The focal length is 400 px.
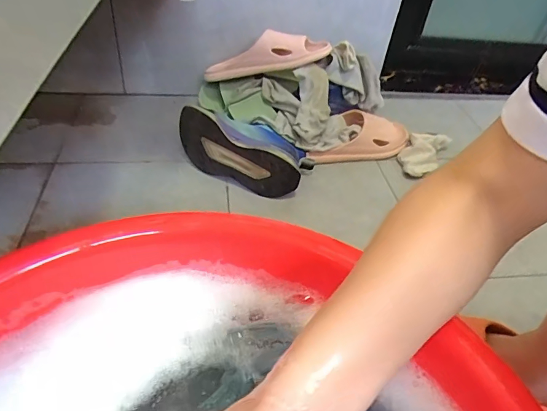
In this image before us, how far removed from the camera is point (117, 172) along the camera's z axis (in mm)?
693

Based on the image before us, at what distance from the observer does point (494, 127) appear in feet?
0.888

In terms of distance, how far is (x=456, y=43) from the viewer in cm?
107.6

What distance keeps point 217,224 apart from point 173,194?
0.301 m

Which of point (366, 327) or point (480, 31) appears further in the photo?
point (480, 31)

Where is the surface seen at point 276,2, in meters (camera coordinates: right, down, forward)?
(0.007, -0.423, 0.826)

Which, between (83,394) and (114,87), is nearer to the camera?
(83,394)

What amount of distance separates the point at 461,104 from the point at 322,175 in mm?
546

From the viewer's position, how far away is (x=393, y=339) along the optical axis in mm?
251

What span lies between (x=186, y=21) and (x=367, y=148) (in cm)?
41.9

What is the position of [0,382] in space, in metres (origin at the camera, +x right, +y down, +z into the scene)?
(-0.211, 0.136, 0.306)

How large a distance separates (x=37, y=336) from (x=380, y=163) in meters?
0.635

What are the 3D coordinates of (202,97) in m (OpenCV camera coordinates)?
(-0.149, -0.227, 0.833)

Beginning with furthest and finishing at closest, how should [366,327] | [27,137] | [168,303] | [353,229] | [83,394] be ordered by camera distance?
1. [27,137]
2. [353,229]
3. [168,303]
4. [83,394]
5. [366,327]

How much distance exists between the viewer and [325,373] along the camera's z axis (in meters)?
0.238

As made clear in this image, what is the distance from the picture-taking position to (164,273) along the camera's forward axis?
15.70 inches

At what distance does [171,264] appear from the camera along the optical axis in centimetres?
40.0

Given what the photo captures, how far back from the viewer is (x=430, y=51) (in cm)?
106.0

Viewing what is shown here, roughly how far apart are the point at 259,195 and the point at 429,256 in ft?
1.442

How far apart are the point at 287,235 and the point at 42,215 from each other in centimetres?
42.5

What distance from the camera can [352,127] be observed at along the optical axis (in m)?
0.761

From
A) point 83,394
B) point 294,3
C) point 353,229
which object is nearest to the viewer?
point 83,394

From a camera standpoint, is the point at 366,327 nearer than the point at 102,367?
Yes
